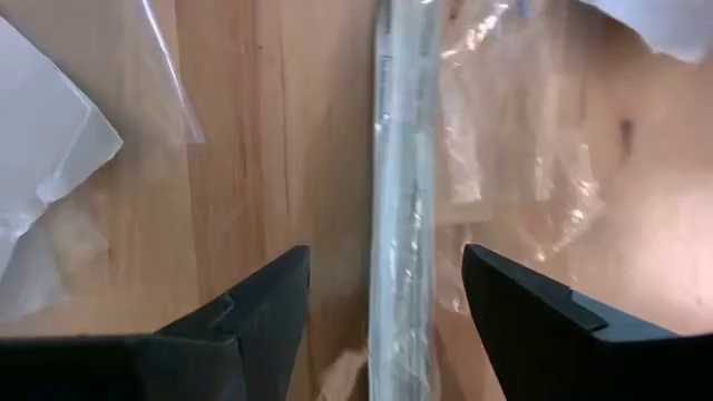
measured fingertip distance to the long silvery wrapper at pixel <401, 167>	5.5 centimeters
